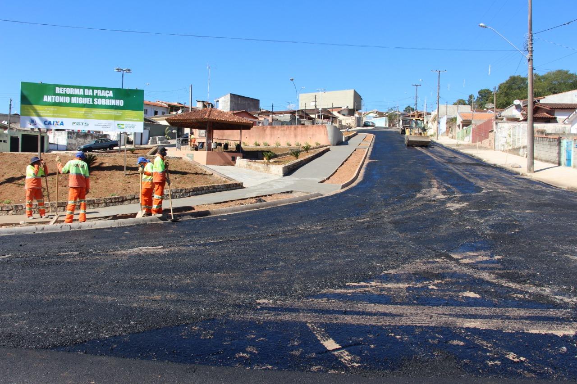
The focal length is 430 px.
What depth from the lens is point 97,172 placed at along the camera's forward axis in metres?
16.9

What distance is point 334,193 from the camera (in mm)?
16516

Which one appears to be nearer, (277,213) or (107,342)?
(107,342)

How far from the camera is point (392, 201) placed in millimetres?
14070

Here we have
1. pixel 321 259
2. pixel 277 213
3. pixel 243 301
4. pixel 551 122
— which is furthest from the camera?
pixel 551 122

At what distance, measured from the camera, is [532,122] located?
23.3 metres

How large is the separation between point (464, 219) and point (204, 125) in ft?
70.5

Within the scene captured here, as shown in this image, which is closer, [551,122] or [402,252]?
[402,252]

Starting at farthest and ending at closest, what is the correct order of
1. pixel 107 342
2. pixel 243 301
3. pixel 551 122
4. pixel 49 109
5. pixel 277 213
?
pixel 551 122
pixel 49 109
pixel 277 213
pixel 243 301
pixel 107 342

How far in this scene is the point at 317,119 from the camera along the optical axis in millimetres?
72062

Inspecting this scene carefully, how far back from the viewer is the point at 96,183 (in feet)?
51.3

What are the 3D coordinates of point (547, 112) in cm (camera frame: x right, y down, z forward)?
(2831, -867, 4738)

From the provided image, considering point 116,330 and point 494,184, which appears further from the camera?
point 494,184

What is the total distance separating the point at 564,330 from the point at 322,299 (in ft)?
8.28

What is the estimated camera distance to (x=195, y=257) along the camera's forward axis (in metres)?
7.24

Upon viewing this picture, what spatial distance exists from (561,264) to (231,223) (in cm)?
686

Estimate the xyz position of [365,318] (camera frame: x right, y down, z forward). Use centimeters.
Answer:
(83, 136, 467)

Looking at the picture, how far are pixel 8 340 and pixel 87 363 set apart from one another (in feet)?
3.34

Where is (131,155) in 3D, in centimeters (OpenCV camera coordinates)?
(-807, -188, 2227)

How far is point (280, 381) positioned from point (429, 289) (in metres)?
2.88

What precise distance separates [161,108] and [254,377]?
74645 millimetres

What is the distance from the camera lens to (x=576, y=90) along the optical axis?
186ft

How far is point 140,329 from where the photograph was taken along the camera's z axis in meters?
4.37
